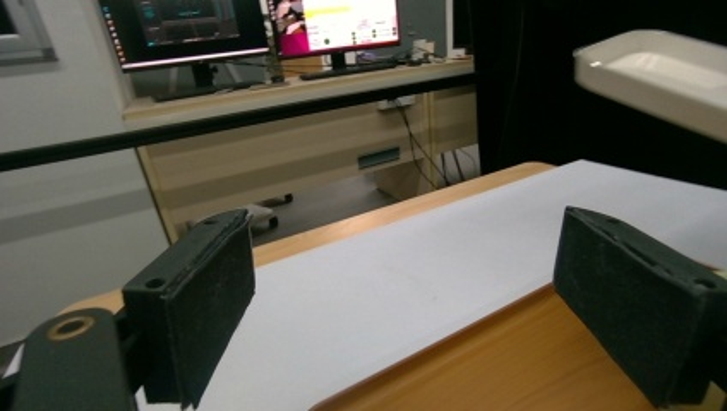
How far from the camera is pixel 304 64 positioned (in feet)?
5.820

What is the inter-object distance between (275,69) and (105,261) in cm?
106.2

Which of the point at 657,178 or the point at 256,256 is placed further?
the point at 657,178

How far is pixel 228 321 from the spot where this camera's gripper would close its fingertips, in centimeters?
5.4

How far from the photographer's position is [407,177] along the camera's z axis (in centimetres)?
196.8

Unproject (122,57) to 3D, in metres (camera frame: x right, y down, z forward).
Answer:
(-0.917, -0.563, 1.404)

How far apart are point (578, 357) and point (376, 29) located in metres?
1.728

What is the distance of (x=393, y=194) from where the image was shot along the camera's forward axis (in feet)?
7.033

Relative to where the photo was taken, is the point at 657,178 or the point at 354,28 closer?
the point at 657,178

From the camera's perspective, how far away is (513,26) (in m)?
1.330

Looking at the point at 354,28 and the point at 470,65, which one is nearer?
the point at 470,65

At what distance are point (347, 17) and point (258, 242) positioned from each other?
1132 mm

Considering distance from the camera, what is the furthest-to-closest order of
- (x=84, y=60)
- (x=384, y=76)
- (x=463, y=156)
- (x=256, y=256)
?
(x=463, y=156) > (x=384, y=76) > (x=84, y=60) > (x=256, y=256)

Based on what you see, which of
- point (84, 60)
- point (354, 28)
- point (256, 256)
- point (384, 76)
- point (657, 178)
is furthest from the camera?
point (354, 28)

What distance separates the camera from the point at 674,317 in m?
0.063

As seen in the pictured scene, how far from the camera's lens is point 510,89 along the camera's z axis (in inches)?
53.79

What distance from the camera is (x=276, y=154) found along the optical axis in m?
1.435

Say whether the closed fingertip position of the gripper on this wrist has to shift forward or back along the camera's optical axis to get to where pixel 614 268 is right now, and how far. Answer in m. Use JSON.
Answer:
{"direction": "back", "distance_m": 0.036}

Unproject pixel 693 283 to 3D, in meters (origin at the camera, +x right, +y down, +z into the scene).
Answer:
(0.055, 0.013, 0.062)

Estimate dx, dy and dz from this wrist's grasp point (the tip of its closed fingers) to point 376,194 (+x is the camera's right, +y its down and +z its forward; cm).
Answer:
(7.1, -6.9, 213.3)

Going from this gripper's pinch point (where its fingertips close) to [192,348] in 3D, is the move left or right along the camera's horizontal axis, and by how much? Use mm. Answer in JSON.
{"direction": "left", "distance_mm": 43}

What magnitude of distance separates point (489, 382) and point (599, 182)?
0.435 meters

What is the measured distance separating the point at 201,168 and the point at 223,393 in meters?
1.186

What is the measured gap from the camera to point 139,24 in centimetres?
139.1

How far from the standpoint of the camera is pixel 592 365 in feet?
0.848

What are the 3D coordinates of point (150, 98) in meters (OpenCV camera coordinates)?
(-0.869, -0.434, 1.505)

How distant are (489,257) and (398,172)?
5.311 feet
